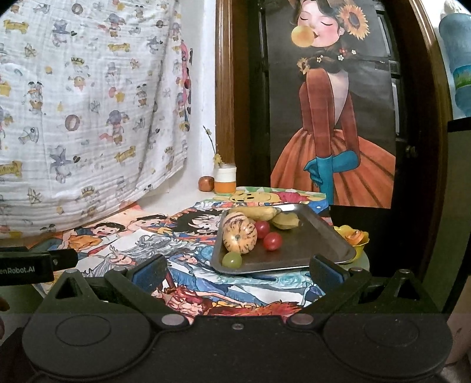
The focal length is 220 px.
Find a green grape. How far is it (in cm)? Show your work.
Pixel: (232, 259)
Endpoints: (222, 258), (242, 262)
Size in pixels = √((242 − 222)² + (262 − 258)²) = 20 px
Real size ≈ 2.6 cm
Depth = focal length × real size / size in pixels = 220 × 2.6 / 20 = 28.6 cm
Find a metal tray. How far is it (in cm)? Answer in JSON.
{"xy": [314, 237], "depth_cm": 36.1}
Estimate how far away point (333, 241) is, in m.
0.327
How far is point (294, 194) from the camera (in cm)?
73.2
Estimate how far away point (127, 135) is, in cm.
47.6
